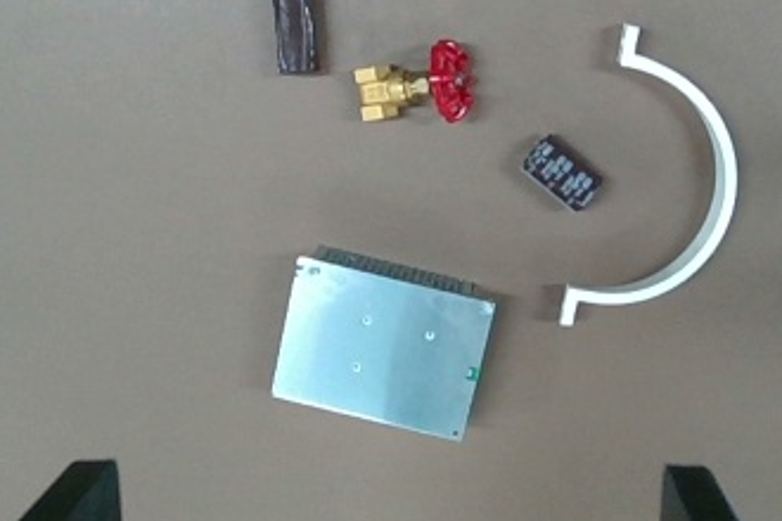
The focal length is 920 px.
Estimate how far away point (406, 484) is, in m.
0.648
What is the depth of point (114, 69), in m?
0.614
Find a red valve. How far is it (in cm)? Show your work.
Position in the image: (449, 58)
Endpoints: (448, 40), (453, 121)
Apparent span = sqrt((453 - 448)**2 + (121 - 40)**2) = 81 px
True span ~ 4.9 cm
Depth = focal length * true span / apparent span = 920 * 4.9 / 81 = 55.7 cm
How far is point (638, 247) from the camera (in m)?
0.613
